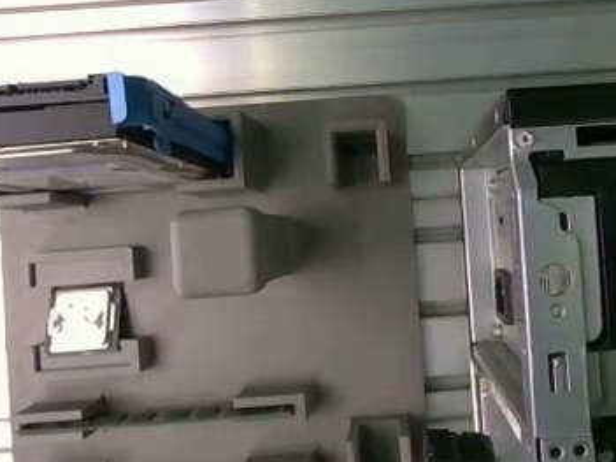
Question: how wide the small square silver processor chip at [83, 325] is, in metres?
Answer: 0.036m

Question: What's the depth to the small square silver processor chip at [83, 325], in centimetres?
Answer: 35.4cm

